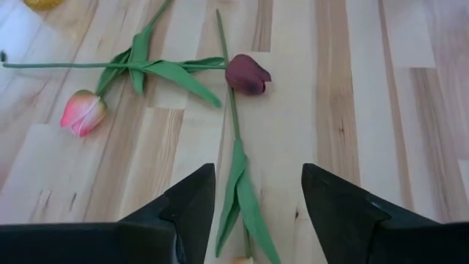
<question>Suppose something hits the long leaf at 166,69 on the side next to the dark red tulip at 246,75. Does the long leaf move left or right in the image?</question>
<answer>Left</answer>
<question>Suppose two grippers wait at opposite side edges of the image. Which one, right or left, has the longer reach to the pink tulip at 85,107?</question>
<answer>Right</answer>
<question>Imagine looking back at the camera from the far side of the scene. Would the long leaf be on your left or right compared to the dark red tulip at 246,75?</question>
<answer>Right</answer>
